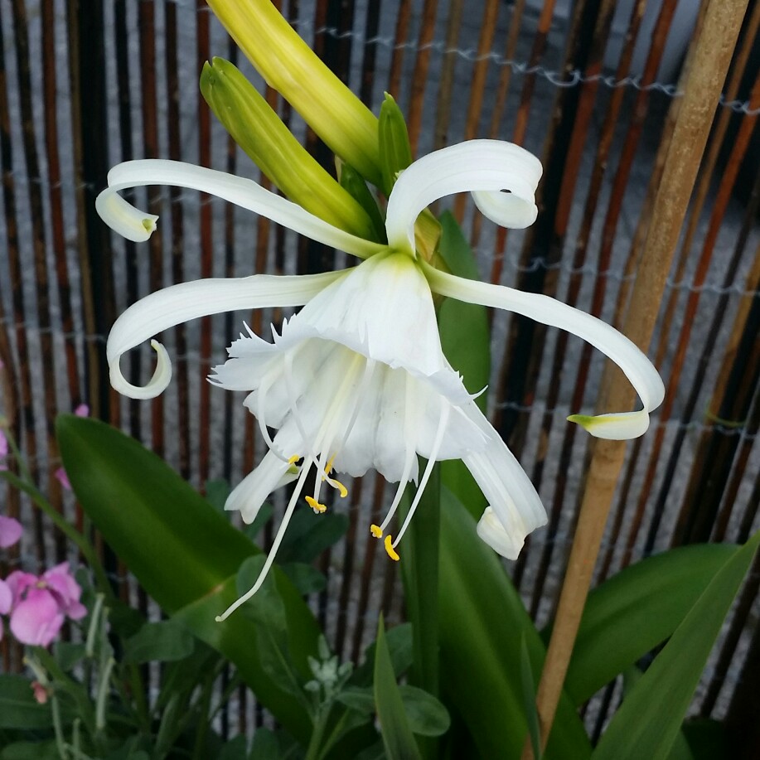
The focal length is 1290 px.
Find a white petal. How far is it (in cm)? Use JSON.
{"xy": [217, 188], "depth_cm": 28.7}
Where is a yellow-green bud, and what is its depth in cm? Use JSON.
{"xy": [278, 149], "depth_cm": 29.2}
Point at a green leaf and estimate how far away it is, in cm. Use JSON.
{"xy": [181, 552], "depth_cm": 43.9}
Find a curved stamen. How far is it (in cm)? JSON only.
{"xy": [408, 457], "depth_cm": 30.1}
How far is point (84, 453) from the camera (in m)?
0.436
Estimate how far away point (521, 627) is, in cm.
41.4
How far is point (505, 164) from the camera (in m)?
0.266
